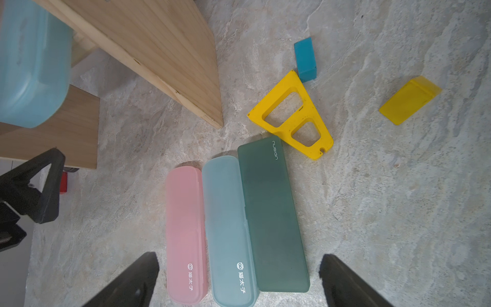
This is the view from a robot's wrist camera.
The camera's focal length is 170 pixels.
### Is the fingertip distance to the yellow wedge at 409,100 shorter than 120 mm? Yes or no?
no

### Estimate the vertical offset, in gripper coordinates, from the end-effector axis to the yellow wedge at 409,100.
up 58 mm

